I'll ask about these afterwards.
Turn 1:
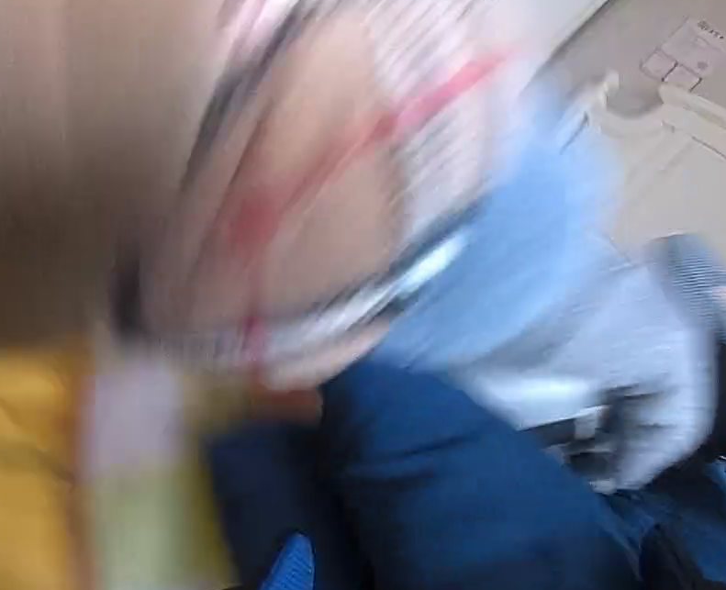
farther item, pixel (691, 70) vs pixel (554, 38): Pixel (554, 38)
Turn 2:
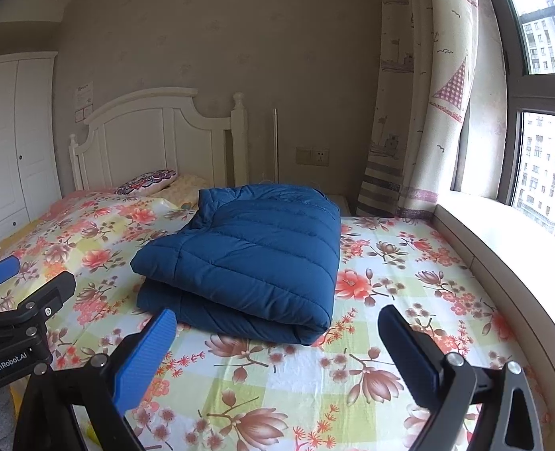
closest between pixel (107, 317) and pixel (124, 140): Pixel (107, 317)
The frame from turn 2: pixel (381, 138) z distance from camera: 3.1 feet
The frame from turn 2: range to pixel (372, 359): 0.8 feet
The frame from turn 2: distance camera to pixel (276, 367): 0.8 feet
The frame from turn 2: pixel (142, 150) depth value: 4.8 feet
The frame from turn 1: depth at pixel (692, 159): 5.1 feet
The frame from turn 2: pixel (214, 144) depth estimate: 4.5 feet
